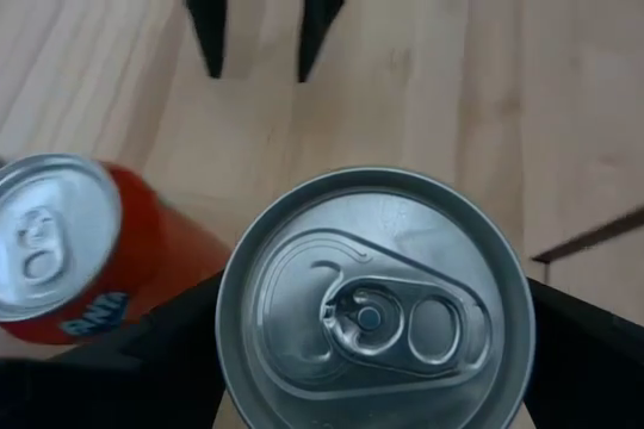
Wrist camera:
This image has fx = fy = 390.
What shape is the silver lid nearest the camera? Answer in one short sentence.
The lid is round.

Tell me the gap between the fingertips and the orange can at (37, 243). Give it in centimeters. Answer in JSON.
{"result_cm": 11.6}

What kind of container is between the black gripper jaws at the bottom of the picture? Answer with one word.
Can

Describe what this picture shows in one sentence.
A silver-topped drink can sits between black gripper jaws above a pale wooden surface, with a red can to its left.

